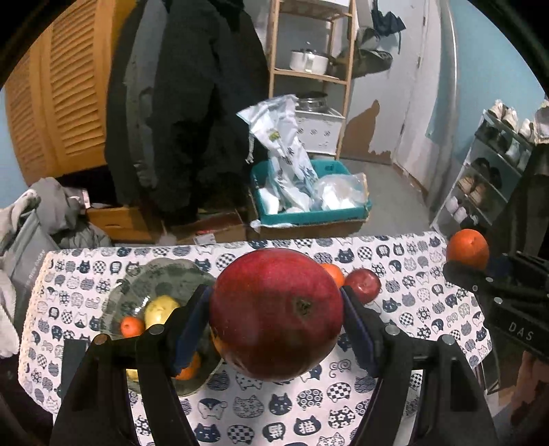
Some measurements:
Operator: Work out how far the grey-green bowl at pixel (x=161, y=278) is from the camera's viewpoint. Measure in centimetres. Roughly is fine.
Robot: Depth: 37cm.
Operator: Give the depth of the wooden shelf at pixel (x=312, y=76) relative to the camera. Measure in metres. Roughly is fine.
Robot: It's about 0.59m away.
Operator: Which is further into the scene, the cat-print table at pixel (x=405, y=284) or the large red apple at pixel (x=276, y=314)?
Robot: The cat-print table.
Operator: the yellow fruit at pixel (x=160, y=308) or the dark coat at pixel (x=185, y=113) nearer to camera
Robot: That's the yellow fruit.
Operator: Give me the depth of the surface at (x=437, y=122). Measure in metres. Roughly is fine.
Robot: It's roughly 1.14m from the lens.
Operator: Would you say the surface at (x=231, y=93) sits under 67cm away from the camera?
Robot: yes
